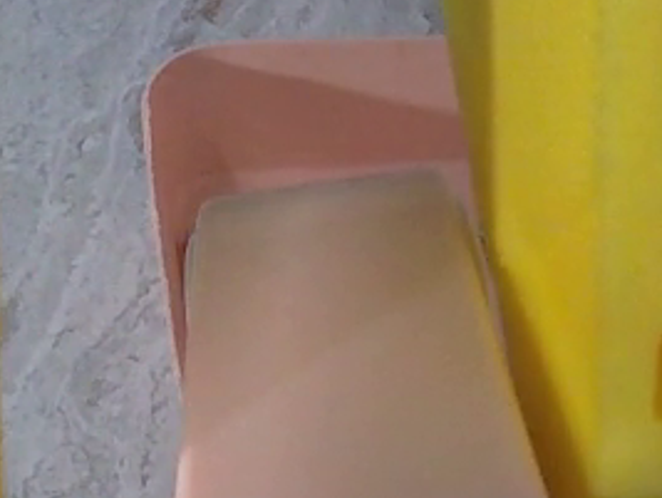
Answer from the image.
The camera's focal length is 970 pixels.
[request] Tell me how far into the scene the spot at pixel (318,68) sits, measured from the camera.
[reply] 0.256 m
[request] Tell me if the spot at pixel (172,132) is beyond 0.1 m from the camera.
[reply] yes
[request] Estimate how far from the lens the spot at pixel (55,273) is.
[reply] 0.255 m
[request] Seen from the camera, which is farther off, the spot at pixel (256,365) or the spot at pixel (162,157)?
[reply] the spot at pixel (162,157)
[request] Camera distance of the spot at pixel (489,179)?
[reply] 0.073 m
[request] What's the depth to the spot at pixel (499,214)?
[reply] 0.070 m
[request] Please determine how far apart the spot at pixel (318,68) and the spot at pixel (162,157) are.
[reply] 0.048 m
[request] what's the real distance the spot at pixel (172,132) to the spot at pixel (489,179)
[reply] 0.183 m
